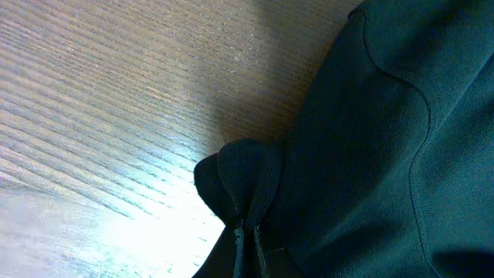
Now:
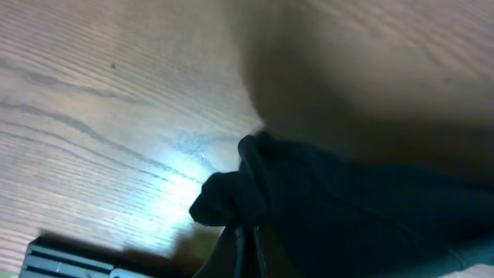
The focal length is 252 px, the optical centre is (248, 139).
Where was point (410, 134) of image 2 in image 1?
out of view
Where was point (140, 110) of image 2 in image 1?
[29, 207]
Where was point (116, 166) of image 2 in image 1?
out of view
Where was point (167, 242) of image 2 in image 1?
out of view
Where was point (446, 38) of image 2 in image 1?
out of view
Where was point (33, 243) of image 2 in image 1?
out of view
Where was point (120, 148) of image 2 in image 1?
out of view
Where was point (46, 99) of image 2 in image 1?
out of view
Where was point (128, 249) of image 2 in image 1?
out of view
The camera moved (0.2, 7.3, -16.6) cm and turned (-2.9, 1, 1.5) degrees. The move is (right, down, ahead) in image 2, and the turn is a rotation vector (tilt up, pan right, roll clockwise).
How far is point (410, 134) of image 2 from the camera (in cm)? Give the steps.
Same point in image 1: out of view, so can't triangulate
Depth by eye ≈ 35.1 cm
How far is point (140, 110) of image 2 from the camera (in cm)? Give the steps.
Same point in image 1: (29, 207)
Lens distortion: small
Without the rotation = (29, 207) rotated by (2.9, -1, -1.5) degrees = (26, 200)
Disparity in x = 26 − 140 = -114 px
Pixels from centre = 26 − 248 = -222 px
Depth = (focal length × move right − pixels from centre × move ahead) ÷ disparity = (252 × 0.2 − (-222) × (-16.6)) ÷ (-114) = (50.4 − 3685.2) ÷ (-114) = -3634.8 ÷ (-114) = 31.9 cm
